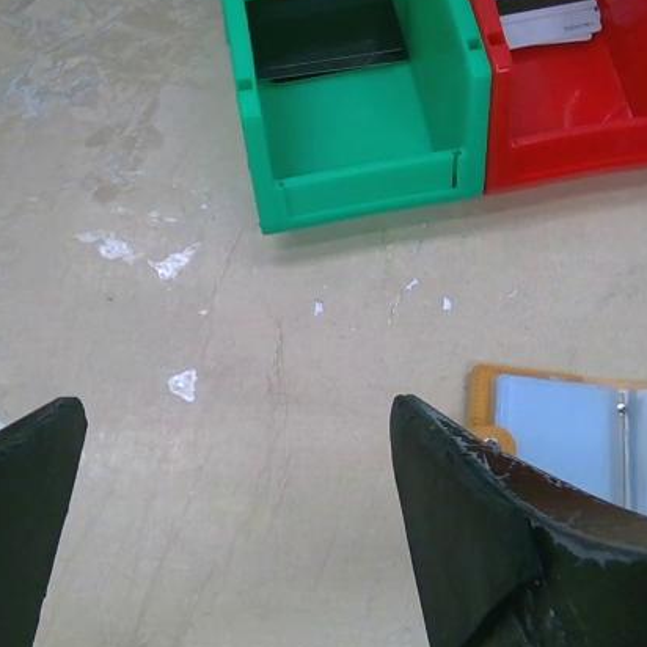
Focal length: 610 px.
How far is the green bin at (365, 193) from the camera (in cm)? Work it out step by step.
True span ≈ 12.0 cm
Edge pixels: (237, 81), (481, 40)
Span in the image = √((481 - 237)² + (81 - 40)²) = 247 px
Distance = focal length × true span / span in the image = 610 × 12.0 / 247 = 29.6 cm
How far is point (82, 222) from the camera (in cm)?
36.2
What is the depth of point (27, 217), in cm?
36.4
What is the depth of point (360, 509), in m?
0.313
